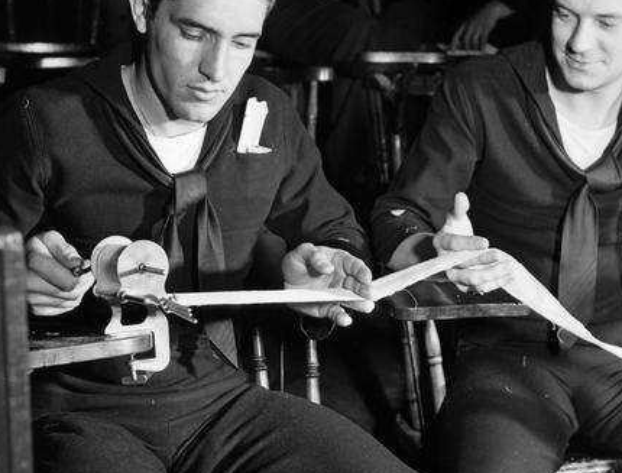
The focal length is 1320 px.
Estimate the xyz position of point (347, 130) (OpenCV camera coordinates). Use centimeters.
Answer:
(13, -38, 471)

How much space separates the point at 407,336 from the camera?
2910 millimetres

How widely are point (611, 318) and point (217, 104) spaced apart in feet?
3.47

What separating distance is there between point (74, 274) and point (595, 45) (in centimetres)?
127

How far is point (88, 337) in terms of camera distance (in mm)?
2139

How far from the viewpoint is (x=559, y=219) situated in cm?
293

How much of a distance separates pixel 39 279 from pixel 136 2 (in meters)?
0.63

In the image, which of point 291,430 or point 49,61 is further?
point 49,61

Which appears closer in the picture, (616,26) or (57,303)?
(57,303)

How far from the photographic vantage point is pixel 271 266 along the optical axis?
272 cm

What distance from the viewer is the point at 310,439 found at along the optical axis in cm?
243

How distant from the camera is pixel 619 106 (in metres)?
2.99

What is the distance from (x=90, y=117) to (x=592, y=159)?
114 centimetres

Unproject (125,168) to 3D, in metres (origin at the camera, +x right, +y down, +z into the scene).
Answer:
(-0.35, -0.13, 2.52)

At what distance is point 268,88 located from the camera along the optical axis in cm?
274

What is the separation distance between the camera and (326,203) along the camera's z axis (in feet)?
9.09

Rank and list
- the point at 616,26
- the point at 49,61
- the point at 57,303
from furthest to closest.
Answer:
the point at 49,61, the point at 616,26, the point at 57,303

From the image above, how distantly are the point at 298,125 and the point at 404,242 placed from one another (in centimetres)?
33

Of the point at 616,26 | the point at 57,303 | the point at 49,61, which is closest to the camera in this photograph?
the point at 57,303

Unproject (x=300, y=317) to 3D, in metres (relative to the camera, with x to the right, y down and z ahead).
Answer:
(-0.02, 0.16, 2.64)

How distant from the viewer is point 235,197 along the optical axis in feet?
8.65

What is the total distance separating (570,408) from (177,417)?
0.88m

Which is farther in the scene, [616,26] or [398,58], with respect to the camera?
[398,58]
